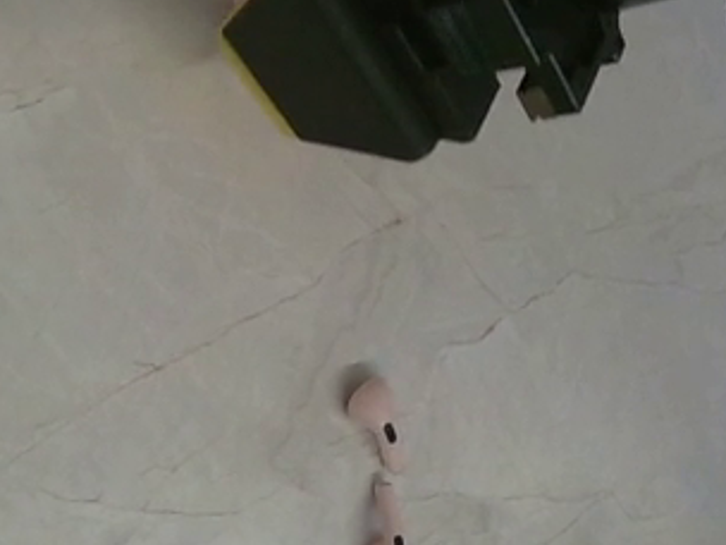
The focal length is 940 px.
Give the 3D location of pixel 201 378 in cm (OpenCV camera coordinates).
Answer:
(-4.7, 3.1, 26.8)

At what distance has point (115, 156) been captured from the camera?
9.92 inches

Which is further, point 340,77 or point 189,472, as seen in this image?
point 189,472

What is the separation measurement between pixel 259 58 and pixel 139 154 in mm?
53

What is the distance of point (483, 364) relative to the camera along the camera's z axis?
1.096 ft

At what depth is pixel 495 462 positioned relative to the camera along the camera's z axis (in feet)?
1.10

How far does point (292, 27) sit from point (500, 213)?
0.15 metres

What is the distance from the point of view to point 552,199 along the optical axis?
354mm

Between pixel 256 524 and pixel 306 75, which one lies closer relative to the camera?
pixel 306 75

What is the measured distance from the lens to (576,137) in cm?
36.2

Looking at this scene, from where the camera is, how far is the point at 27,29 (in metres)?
0.24

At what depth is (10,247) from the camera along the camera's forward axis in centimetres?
23.4

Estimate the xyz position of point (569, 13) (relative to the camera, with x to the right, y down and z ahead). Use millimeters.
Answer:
(42, -54, 204)

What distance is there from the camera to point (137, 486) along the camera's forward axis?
25.5 centimetres

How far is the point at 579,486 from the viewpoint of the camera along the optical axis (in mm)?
362

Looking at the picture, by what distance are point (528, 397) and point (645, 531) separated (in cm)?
8.4

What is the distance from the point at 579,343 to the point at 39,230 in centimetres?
20.8

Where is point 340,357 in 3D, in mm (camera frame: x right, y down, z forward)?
(-8, 26, 297)

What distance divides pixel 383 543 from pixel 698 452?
0.536 ft

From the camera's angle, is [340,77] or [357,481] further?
[357,481]

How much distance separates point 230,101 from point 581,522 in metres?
0.20

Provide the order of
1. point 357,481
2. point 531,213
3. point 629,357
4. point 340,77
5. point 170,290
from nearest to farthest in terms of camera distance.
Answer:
point 340,77 < point 170,290 < point 357,481 < point 531,213 < point 629,357

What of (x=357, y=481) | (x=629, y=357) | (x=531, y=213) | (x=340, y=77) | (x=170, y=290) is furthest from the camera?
(x=629, y=357)
